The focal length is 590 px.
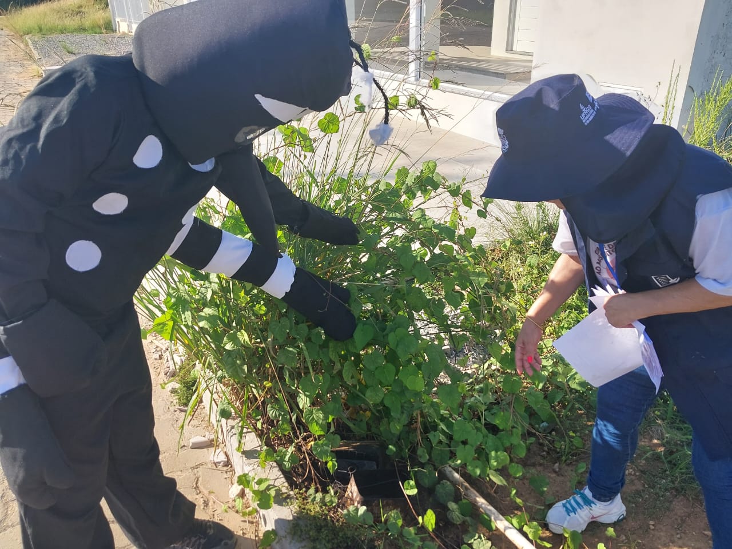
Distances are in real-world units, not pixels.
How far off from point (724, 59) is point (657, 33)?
460 mm

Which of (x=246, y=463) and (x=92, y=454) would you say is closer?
(x=92, y=454)

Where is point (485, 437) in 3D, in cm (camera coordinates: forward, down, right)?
(186, 51, 38)

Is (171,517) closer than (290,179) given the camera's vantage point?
Yes

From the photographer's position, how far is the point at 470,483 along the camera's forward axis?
2021mm

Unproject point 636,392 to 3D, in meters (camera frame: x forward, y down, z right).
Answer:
(1.69, 0.34, 0.77)

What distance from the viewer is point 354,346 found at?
1.84m

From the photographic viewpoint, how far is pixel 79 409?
4.51 ft

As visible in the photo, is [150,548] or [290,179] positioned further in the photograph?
[290,179]

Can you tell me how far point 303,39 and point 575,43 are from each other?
4.00 metres

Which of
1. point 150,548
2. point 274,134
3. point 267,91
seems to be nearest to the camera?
point 267,91

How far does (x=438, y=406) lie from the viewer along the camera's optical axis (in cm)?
200

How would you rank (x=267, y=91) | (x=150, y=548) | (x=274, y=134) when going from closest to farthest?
1. (x=267, y=91)
2. (x=150, y=548)
3. (x=274, y=134)

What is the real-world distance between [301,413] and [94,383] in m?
0.79

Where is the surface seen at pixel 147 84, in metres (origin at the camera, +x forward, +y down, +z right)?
(1.27, -0.41, -0.47)

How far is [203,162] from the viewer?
1389 millimetres

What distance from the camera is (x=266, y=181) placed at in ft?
5.77

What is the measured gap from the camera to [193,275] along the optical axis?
188 cm

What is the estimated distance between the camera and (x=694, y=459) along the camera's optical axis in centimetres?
154

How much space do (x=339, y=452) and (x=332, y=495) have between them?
0.22 metres

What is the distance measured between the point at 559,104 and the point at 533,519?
133cm

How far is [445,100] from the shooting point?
6.47m

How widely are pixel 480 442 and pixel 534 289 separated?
1.28m
